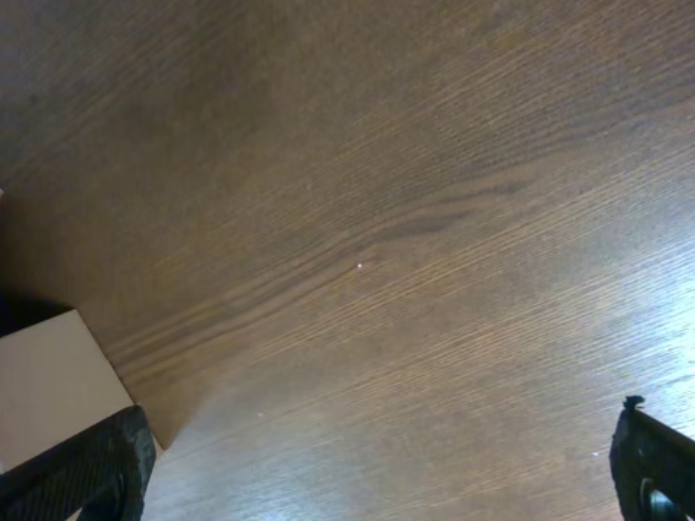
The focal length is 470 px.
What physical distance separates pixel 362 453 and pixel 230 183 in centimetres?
21.2

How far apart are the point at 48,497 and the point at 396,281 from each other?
0.246 meters

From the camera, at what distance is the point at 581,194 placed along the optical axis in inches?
10.34

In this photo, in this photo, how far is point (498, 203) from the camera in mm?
276

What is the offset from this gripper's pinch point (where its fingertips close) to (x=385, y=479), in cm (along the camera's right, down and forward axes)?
(2.1, 12.5, 24.6)

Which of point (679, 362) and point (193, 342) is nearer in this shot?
point (679, 362)

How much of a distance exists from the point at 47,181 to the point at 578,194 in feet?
1.193

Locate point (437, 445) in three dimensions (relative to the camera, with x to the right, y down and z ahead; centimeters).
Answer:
(6.4, 12.9, 32.4)

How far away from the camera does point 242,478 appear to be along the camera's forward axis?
37.4 centimetres

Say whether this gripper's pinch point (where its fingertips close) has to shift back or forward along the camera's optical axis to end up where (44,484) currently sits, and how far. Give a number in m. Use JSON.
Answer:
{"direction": "back", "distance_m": 0.025}

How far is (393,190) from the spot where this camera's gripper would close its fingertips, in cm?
21.2

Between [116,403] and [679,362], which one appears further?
[116,403]

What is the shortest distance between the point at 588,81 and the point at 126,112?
291mm

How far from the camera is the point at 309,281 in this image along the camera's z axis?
320 millimetres

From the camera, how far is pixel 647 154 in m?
0.249

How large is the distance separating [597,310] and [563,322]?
21mm

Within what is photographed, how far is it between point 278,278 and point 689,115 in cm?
26.4

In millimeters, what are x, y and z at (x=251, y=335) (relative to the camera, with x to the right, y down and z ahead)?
(-68, 53, 341)

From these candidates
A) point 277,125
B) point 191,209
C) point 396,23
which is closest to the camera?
point 396,23

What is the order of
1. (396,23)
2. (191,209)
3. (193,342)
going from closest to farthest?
(396,23) → (191,209) → (193,342)

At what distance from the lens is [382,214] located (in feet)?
0.971

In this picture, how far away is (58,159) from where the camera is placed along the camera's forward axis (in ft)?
1.143

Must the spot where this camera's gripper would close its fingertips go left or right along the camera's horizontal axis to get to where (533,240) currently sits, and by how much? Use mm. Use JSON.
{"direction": "right", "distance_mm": 105}

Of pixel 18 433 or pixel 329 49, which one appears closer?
pixel 329 49

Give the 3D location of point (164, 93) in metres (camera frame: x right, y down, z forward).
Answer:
(-0.119, -0.109, 0.315)

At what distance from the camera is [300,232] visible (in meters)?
0.313

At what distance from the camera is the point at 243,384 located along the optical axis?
0.353 metres
